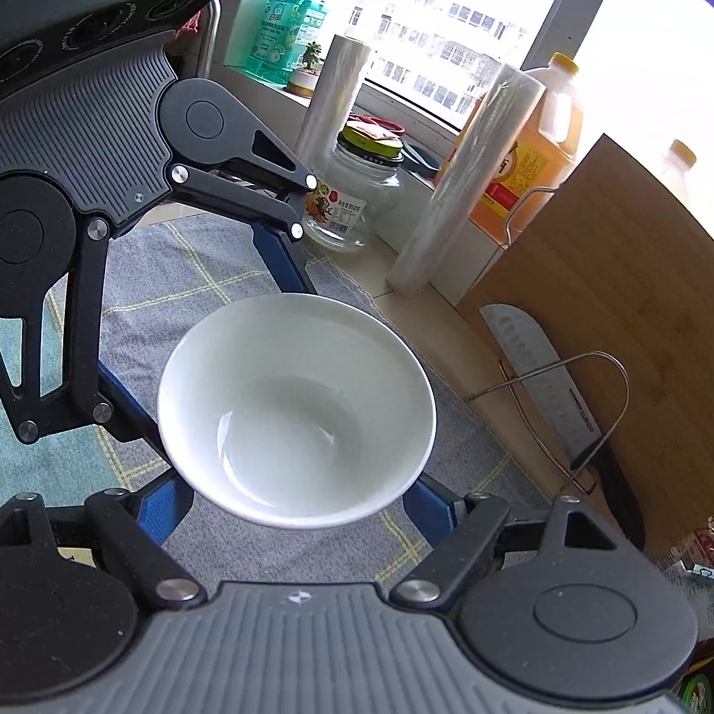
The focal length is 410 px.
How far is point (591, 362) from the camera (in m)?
0.302
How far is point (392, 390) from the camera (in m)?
0.158
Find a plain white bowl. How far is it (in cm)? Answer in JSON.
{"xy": [297, 407], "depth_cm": 17.2}
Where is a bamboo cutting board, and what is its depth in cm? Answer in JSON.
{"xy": [643, 308], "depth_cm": 26.5}
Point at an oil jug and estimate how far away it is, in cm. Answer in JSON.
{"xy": [533, 149], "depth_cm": 33.9}
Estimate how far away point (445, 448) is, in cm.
34.5
